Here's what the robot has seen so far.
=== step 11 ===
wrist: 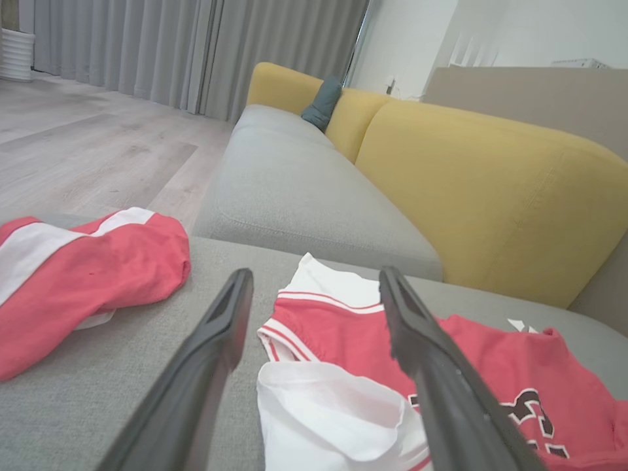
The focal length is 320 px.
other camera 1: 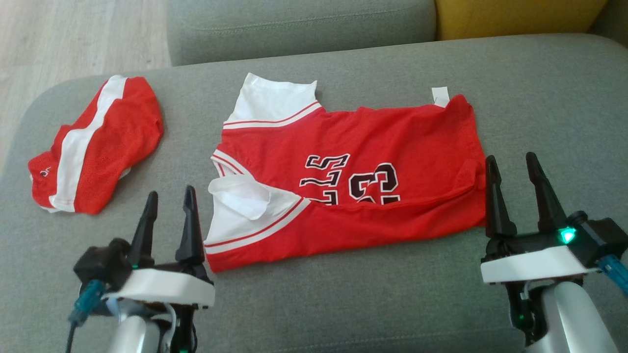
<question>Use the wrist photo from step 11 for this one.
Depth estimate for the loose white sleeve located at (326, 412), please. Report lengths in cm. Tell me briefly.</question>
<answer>The depth is 21.1 cm.</answer>
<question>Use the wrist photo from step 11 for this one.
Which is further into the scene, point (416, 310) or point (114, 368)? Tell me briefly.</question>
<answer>It would be point (114, 368).</answer>
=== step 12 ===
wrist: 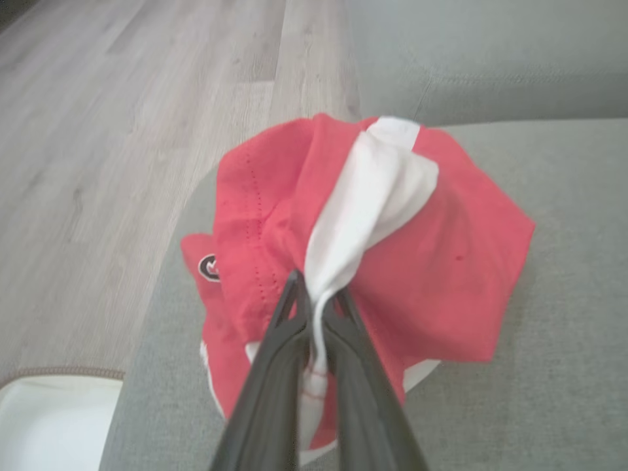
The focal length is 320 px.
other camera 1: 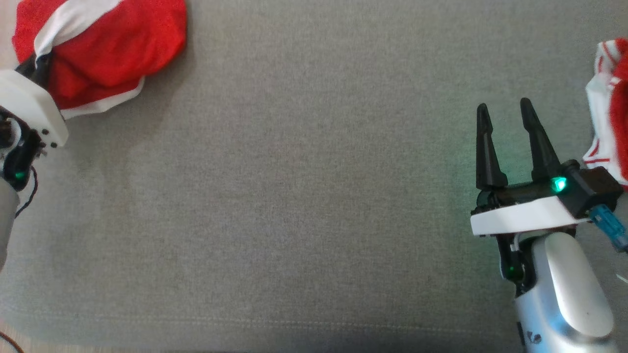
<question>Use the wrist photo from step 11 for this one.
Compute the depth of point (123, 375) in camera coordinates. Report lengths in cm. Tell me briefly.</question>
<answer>It's about 21.9 cm away.</answer>
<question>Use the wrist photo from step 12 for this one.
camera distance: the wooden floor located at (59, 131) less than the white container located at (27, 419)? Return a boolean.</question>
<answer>False</answer>
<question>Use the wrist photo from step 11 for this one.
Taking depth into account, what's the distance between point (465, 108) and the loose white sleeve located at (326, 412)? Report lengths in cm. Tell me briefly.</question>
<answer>Close to 155.0 cm.</answer>
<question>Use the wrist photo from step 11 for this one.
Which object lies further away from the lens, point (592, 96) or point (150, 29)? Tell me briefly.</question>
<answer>Point (150, 29) is farther.</answer>
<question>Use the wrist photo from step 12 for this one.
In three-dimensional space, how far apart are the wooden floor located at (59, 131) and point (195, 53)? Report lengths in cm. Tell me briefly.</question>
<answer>Best guess: 54.7 cm.</answer>
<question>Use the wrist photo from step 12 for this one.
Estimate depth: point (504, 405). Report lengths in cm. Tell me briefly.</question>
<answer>I'd estimate 15.9 cm.</answer>
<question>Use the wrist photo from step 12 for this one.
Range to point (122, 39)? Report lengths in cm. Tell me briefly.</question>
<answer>Depth: 135.3 cm.</answer>
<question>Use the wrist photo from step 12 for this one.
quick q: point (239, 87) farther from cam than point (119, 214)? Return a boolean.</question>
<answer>True</answer>
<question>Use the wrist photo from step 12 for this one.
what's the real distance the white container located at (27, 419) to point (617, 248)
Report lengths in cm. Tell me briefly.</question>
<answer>It's about 69.8 cm.</answer>
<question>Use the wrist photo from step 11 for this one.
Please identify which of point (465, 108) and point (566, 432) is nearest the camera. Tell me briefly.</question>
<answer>Point (566, 432), by the look of it.</answer>
